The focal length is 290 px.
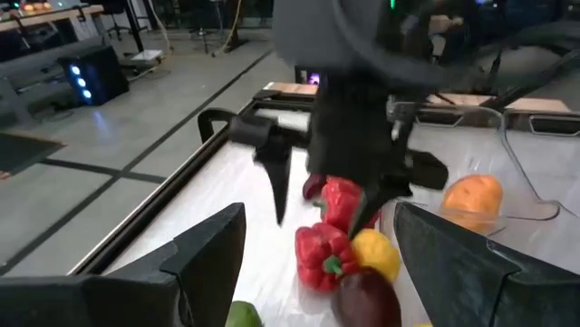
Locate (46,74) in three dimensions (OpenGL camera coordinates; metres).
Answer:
(-2.484, 0.922, -2.929)

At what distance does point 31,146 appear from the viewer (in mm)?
2358

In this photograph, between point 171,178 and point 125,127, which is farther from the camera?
point 125,127

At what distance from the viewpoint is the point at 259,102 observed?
74.9cm

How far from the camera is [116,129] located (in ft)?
8.330

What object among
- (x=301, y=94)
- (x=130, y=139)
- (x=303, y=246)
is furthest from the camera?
(x=130, y=139)

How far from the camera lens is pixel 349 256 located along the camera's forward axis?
32.6 cm

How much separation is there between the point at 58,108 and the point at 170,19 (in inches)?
95.26

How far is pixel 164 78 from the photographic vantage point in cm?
354.4

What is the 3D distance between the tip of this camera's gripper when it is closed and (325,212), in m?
0.268

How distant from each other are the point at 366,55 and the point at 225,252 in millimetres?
118

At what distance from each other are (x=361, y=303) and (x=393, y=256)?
3.28 inches

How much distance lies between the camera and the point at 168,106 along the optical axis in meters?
2.851

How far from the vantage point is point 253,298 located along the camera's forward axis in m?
0.333

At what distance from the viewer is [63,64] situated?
108.13 inches

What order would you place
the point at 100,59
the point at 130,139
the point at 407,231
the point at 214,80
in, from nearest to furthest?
the point at 407,231 < the point at 130,139 < the point at 100,59 < the point at 214,80

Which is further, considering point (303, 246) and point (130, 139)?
point (130, 139)

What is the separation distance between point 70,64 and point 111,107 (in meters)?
0.505

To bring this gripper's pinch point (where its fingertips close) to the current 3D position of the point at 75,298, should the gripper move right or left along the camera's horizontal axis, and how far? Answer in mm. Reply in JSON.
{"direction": "left", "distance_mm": 37}

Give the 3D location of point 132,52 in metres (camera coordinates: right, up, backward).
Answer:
(-2.120, 1.510, -3.853)

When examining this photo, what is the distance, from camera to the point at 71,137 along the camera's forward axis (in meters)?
2.463

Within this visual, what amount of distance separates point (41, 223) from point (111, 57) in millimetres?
2040

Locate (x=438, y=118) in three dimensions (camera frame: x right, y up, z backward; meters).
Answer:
(0.318, 0.105, -0.640)

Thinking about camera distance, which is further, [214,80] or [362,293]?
[214,80]

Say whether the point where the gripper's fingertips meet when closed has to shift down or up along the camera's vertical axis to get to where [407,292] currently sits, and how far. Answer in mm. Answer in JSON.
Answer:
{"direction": "down", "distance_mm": 123}

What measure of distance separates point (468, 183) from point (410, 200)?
0.292 feet

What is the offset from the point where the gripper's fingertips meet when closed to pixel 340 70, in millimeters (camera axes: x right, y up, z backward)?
(15, 70, -47)
